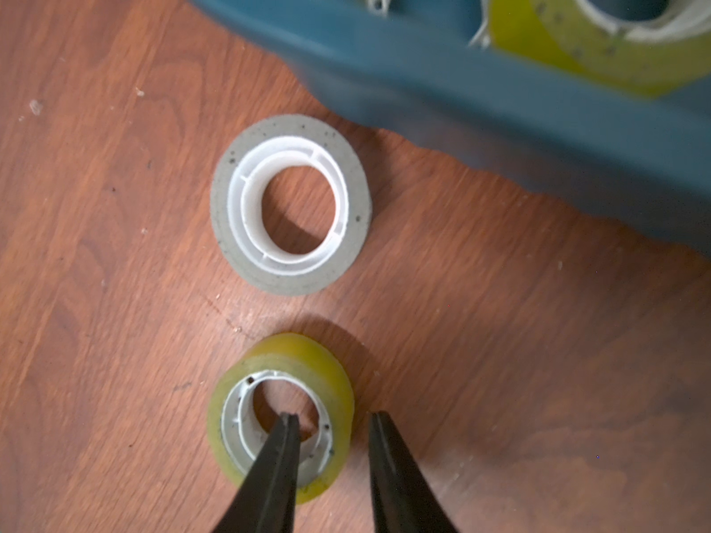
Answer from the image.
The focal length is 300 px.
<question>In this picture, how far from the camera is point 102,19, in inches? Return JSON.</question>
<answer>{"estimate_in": 4}</answer>
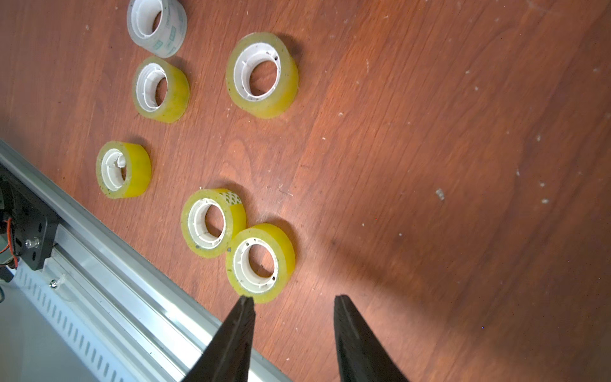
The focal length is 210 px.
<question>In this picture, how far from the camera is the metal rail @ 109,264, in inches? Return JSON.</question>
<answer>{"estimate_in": 9}</answer>
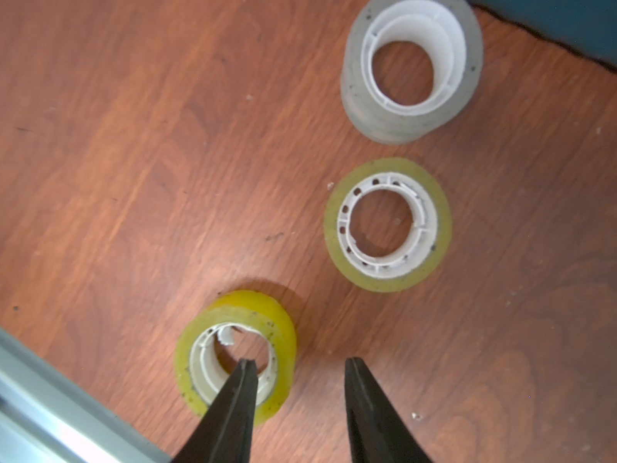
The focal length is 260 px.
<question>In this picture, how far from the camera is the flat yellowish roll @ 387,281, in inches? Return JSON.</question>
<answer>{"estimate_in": 4}</answer>
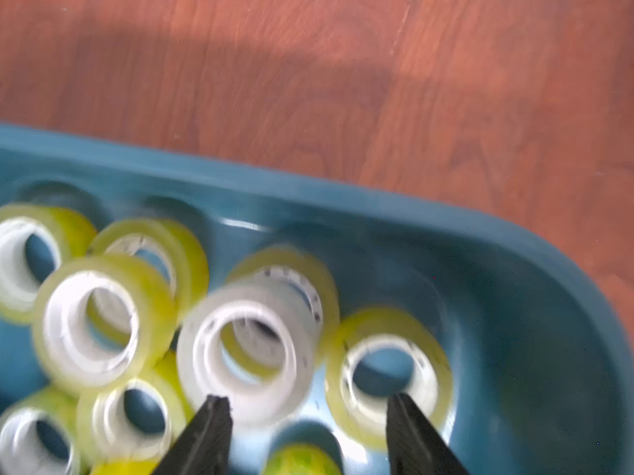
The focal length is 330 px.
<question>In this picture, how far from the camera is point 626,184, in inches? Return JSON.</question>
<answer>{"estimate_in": 5}</answer>
